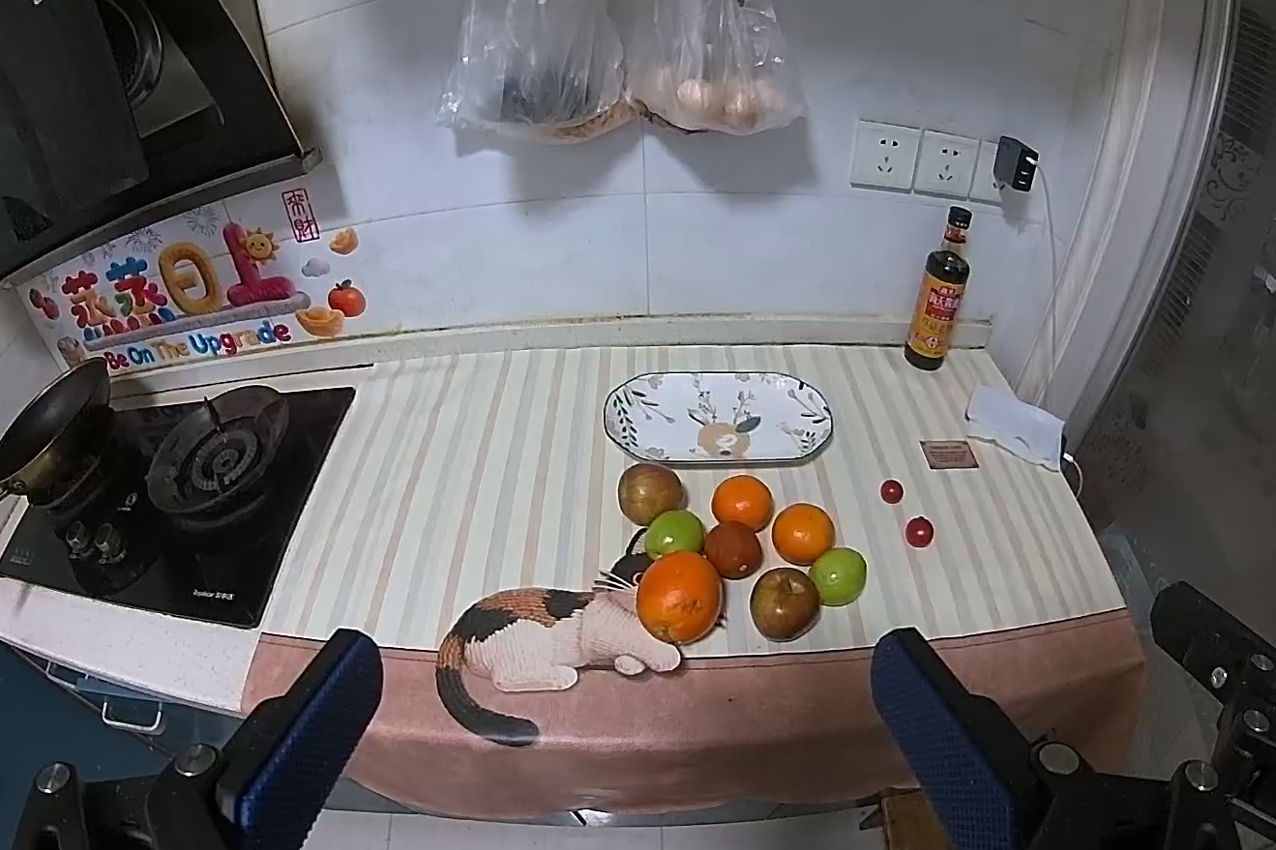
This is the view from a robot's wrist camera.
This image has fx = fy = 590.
- Suppose the image is mirrored top-to-bottom; is the large orange located at x=678, y=595 then positioned lower in it than the dark sauce bottle located at x=939, y=296?
- no
- Which has less clearance from the photo's top edge, the large orange located at x=678, y=595 or the dark sauce bottle located at x=939, y=296?
- the dark sauce bottle
- Which side edge of the image, right or left, would the dark sauce bottle located at x=939, y=296 reach first if pushed sideways along the shortest route out?
- right
- Hit the dark sauce bottle located at x=939, y=296 sideways toward the farthest side edge of the frame. Which way is that, left or right?
- left
